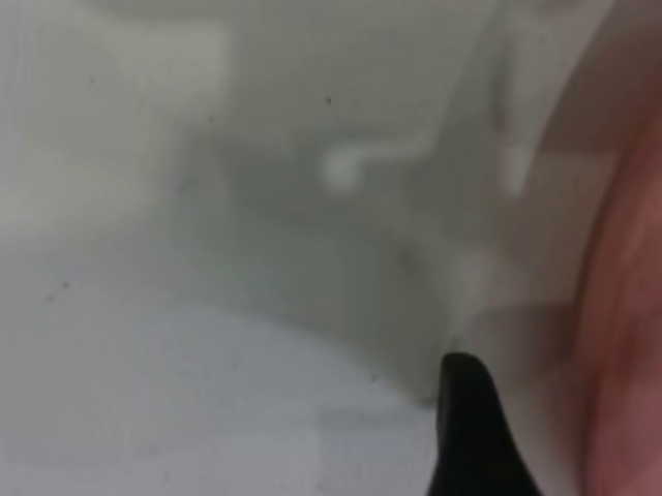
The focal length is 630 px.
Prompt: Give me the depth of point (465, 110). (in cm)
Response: About 11.6 centimetres from the camera.

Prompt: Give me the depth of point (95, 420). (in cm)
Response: About 12.5 centimetres from the camera.

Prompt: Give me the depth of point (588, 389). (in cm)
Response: About 13.4 centimetres from the camera.

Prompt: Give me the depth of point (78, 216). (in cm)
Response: About 11.2 centimetres from the camera.

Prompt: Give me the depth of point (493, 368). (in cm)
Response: About 13.2 centimetres from the camera.

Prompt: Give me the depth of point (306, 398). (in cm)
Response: About 13.0 centimetres from the camera.

